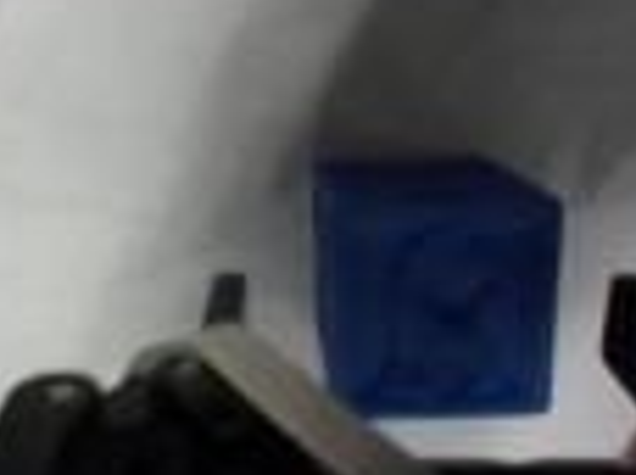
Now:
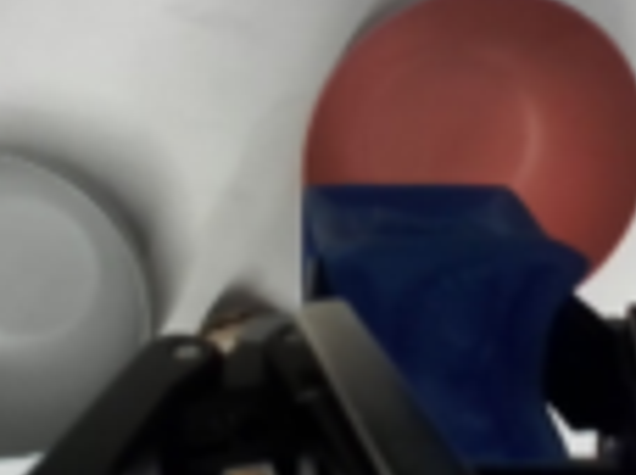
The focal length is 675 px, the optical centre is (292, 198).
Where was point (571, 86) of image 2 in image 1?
out of view
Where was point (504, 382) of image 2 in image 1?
moved
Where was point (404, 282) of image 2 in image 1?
moved
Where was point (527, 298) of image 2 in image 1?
moved
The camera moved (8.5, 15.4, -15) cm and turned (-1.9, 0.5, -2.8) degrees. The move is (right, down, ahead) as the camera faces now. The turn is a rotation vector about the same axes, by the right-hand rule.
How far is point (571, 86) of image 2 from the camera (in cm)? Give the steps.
Same point in image 1: out of view, so can't triangulate
Depth by eye ≈ 35.7 cm
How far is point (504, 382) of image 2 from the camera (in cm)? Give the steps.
Same point in image 1: it moved, so can't triangulate
Depth by eye ≈ 13.0 cm
